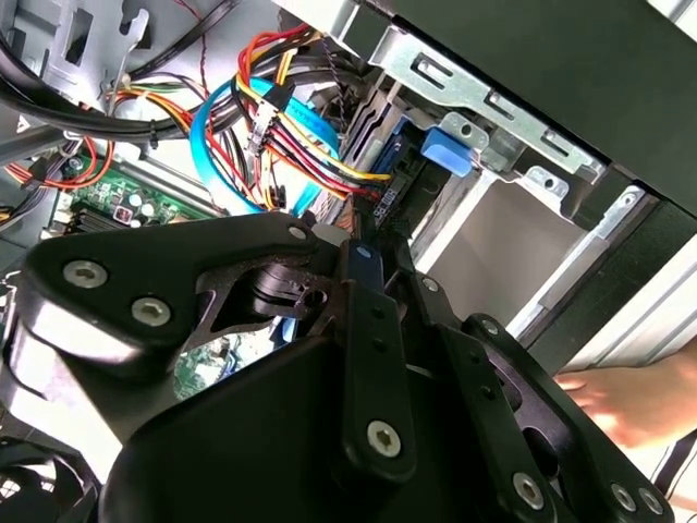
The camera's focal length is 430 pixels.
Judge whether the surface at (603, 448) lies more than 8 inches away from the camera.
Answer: No.
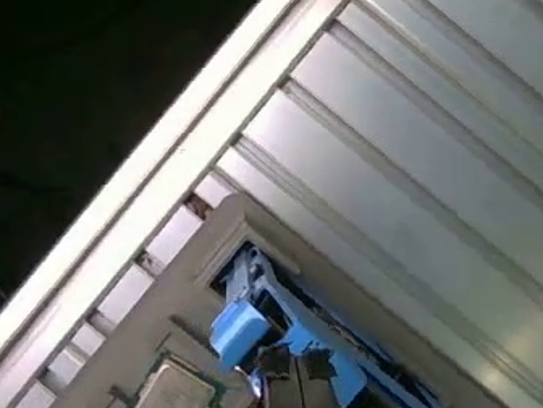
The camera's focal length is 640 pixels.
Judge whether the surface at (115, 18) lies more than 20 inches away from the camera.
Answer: Yes.
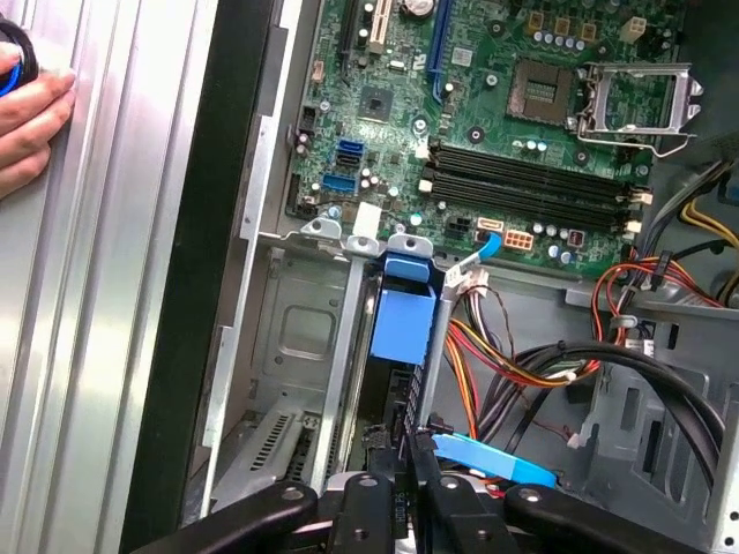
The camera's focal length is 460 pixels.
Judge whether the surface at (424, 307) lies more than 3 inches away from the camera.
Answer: Yes.
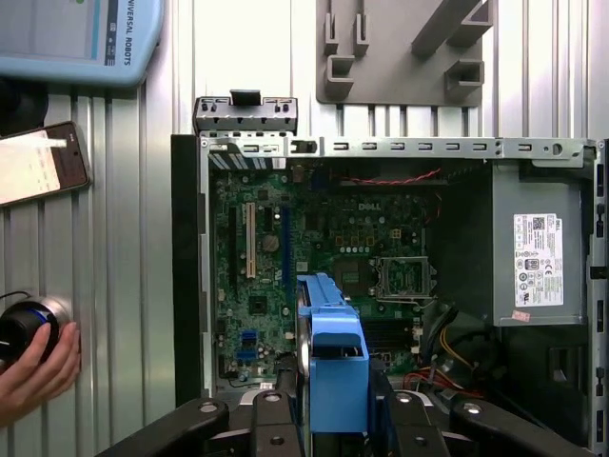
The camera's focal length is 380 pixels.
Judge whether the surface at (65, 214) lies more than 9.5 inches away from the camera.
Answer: Yes.
